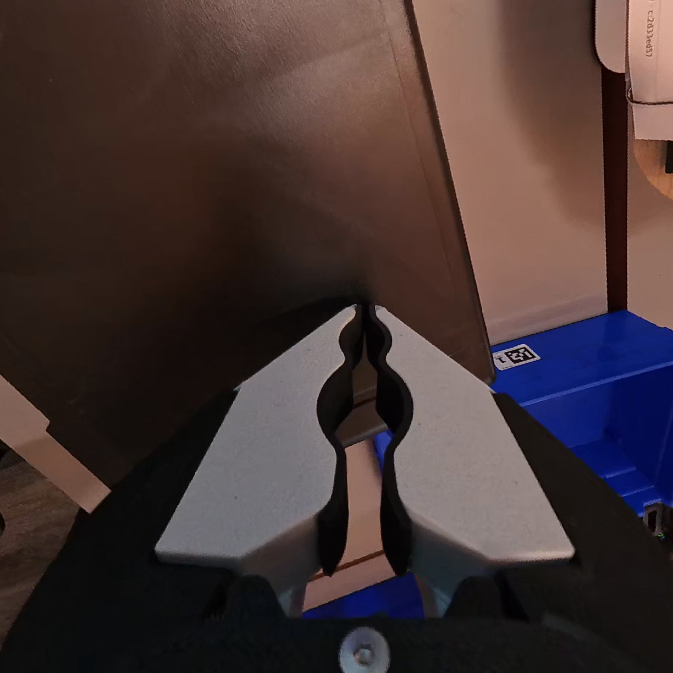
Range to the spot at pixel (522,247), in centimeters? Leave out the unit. 38.7
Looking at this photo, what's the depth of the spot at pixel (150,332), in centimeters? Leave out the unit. 14.9
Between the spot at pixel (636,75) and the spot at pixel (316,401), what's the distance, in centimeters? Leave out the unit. 25.9
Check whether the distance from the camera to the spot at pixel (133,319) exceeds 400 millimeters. No
